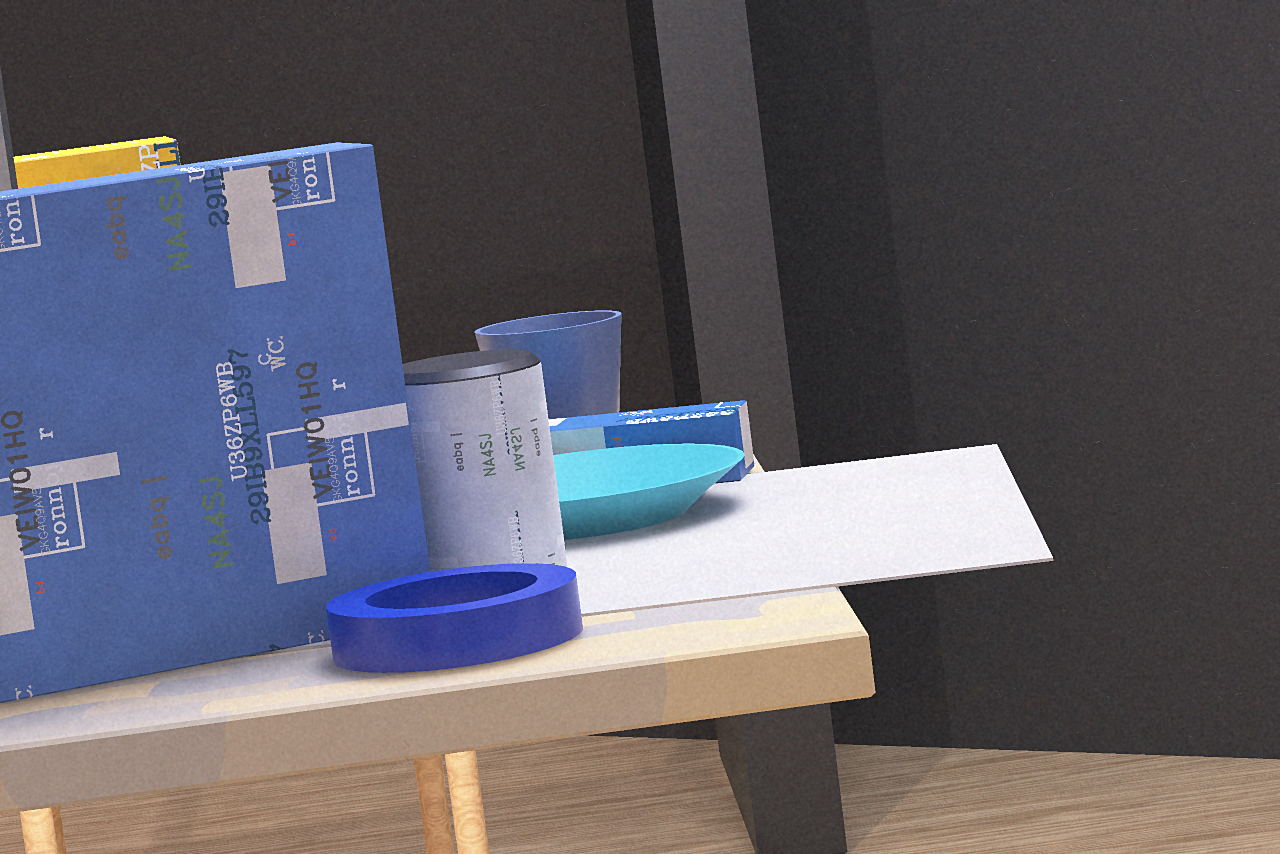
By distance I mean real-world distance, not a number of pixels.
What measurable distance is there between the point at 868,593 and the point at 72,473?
3.34 m

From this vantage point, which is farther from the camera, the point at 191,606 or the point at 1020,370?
the point at 1020,370

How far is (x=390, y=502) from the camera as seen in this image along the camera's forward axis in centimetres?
173.5

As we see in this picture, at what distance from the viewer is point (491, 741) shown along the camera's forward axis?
5.259ft

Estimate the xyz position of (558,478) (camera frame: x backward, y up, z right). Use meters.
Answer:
(-2.035, -0.027, -0.043)

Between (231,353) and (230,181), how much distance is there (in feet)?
0.25

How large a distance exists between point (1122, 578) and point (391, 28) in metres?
1.29

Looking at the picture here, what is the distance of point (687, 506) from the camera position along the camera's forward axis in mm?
1949

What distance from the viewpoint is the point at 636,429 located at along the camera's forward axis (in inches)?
80.64

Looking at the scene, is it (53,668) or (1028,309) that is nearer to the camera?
(53,668)

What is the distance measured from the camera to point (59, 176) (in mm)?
2153

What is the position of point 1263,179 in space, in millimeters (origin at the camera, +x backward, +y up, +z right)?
(-4534, 291, 734)

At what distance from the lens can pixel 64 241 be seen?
167.2 cm

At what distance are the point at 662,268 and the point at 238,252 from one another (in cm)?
318.1

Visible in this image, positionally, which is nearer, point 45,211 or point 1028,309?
point 45,211

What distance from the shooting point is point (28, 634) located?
1681mm

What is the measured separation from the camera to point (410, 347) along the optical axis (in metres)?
5.34
